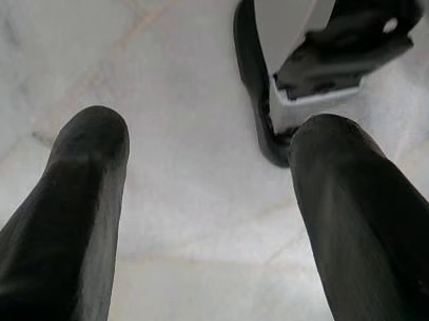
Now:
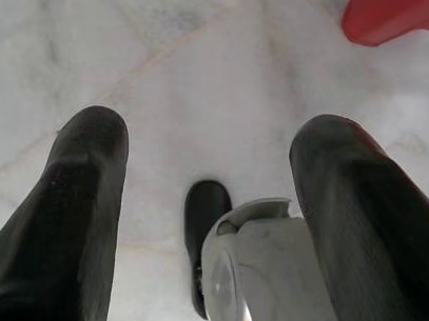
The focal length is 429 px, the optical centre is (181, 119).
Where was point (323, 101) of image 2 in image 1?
hidden
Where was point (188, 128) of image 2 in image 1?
[197, 112]
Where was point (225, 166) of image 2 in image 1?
[250, 154]
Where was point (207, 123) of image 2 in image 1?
[221, 102]
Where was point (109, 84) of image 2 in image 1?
[88, 66]
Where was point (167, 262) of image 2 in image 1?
[190, 272]
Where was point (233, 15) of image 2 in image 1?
out of view
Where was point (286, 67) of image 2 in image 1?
hidden
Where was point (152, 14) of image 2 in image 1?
out of view
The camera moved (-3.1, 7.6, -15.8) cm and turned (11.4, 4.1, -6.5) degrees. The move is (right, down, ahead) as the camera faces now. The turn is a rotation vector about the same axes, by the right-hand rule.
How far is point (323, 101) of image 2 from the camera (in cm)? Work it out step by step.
Same point in image 1: hidden, so can't triangulate
Estimated depth ≈ 64.6 cm
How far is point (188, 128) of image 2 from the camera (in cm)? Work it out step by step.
Same point in image 1: (197, 112)
Lens distortion: small
With the camera's turn undone = (197, 112) rotated by (-11.4, -4.1, 6.5) degrees = (162, 198)
Disparity in y = 198 - 128 = 70 px
Pixels from centre = 198 - 119 = 79 px
Depth = (focal length × move down - pixels from centre × move ahead) / disparity = (429 × 7.6 - 79 × (-15.8)) / 70 = (3260.4 - (-1248.2)) / 70 = 4508.6 / 70 = 64.4 cm
